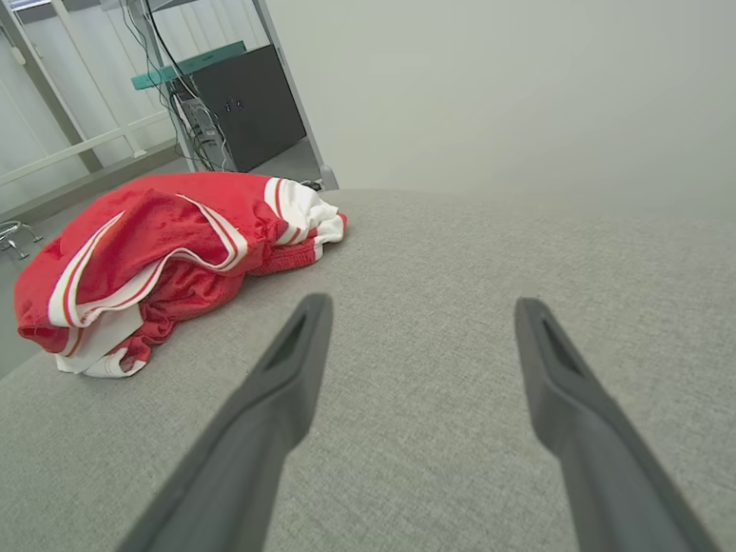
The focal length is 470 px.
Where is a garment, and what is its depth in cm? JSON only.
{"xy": [156, 252], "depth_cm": 35.1}
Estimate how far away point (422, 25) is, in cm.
74.3
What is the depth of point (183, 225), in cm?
35.8
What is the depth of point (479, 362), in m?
0.261
